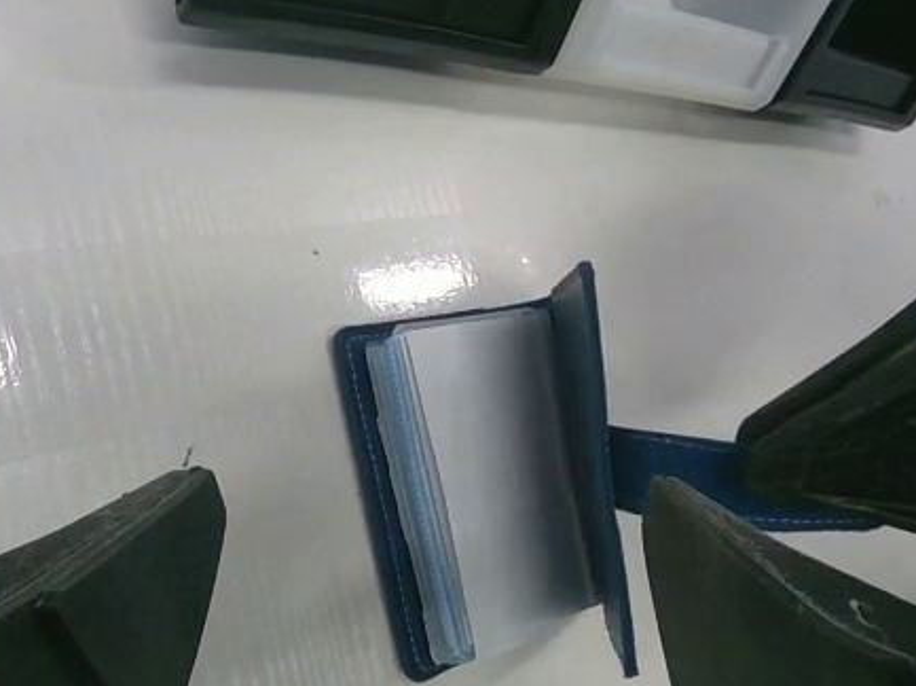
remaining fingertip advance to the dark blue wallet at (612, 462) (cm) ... 4.6
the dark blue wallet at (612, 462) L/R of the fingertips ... right
